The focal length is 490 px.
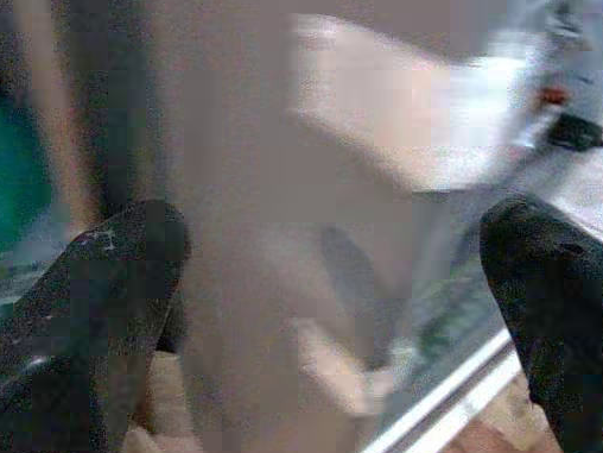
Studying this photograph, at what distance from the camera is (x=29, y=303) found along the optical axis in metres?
0.063

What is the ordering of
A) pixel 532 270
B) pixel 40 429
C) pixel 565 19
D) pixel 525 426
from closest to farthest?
pixel 40 429 < pixel 532 270 < pixel 565 19 < pixel 525 426

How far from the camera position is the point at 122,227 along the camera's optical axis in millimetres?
81

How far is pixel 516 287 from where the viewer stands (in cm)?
8.6

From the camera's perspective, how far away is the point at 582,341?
0.223 feet

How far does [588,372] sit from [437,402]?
484 millimetres

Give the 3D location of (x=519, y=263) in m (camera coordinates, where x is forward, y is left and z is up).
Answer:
(0.085, -0.038, -0.006)

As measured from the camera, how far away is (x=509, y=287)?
0.089 meters

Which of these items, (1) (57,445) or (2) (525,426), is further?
(2) (525,426)

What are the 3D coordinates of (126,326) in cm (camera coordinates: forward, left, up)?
(7.1, 2.6, -1.5)

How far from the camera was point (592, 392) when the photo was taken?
0.218 ft

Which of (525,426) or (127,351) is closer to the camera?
(127,351)

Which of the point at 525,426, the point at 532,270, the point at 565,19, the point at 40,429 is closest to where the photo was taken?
the point at 40,429

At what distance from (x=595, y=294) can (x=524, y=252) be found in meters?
0.018

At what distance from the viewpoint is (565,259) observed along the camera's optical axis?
0.074m

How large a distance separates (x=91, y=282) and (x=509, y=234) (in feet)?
0.235

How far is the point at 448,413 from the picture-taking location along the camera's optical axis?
2.495 ft

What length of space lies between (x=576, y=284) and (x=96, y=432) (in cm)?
7.0

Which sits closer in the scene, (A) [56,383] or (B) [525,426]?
(A) [56,383]

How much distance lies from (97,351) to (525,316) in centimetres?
6.8

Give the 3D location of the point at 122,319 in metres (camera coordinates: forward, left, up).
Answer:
(0.070, 0.026, -0.013)

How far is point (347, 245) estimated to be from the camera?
7.16 inches
